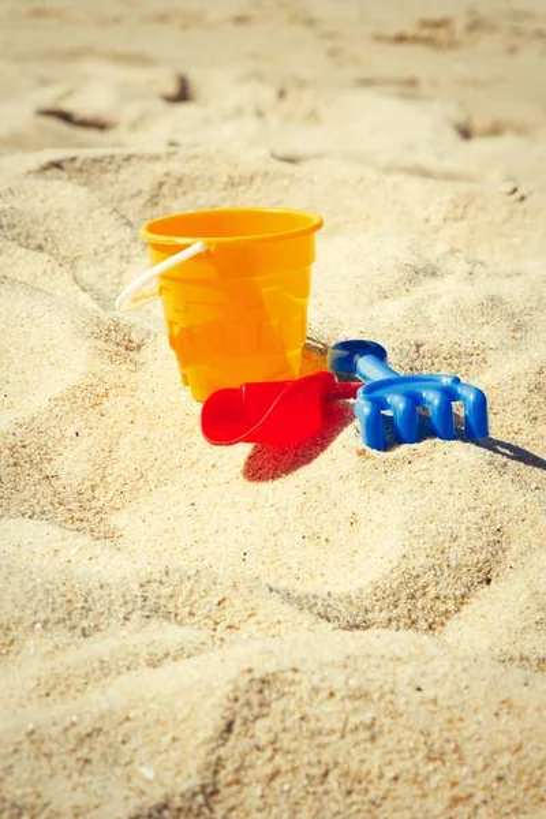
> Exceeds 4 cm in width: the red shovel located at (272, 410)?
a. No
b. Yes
b
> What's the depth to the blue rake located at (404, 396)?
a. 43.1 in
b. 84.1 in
a
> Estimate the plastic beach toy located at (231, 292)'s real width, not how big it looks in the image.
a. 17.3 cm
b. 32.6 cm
a
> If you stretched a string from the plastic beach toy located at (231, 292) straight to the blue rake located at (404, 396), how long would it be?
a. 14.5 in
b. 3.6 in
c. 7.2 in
c
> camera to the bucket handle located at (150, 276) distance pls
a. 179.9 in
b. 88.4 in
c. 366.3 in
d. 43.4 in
d
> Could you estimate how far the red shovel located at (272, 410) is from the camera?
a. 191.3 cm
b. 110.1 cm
b
